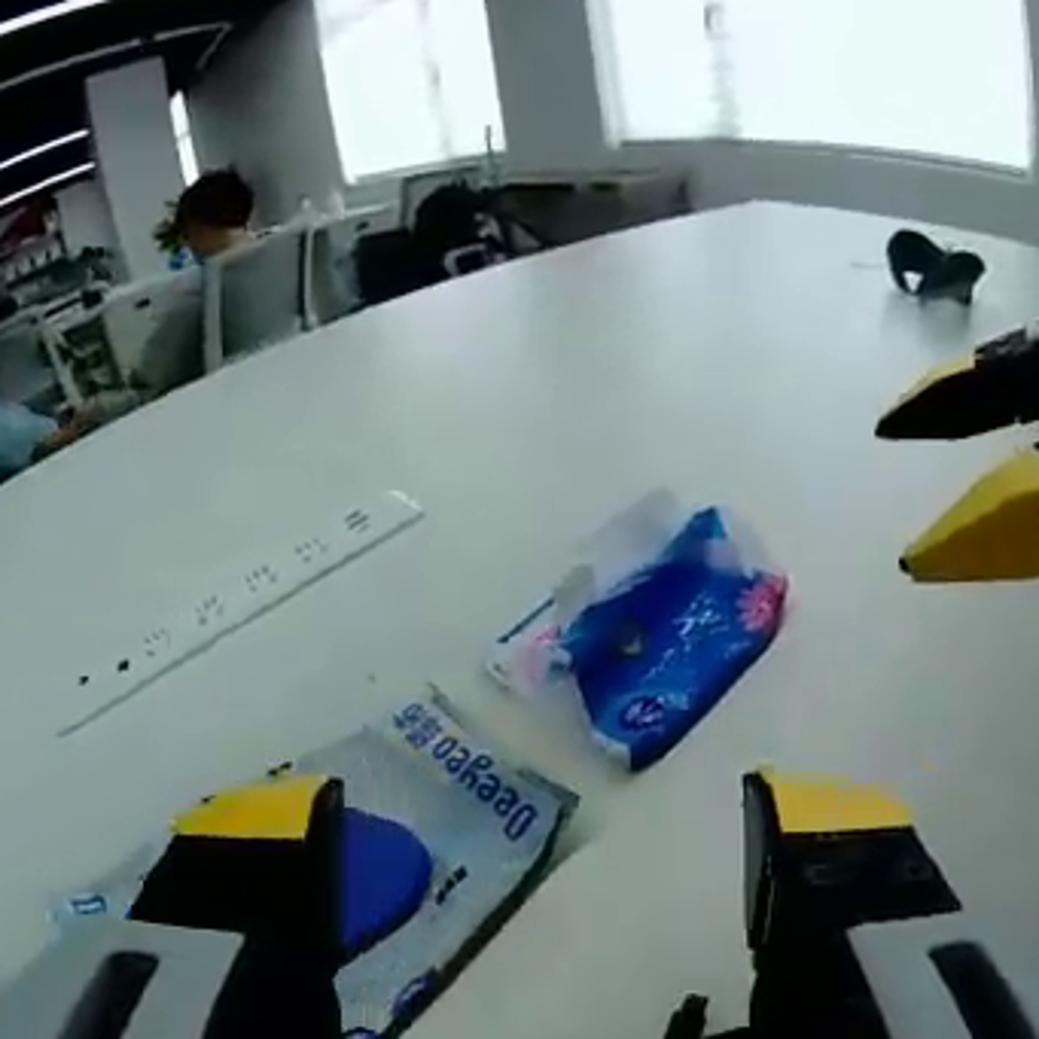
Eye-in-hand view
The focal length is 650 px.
Q: Dragging a cursor across the photo from the right edge to the left edge, which would it pass first, the blue tissue pack or the long white power strip?
A: the long white power strip B: the blue tissue pack
A: B: the blue tissue pack
Q: After swapping the positions of the long white power strip and the blue tissue pack in an editor, which side of the blue tissue pack is the long white power strip on, left or right?
A: right B: left
A: A: right
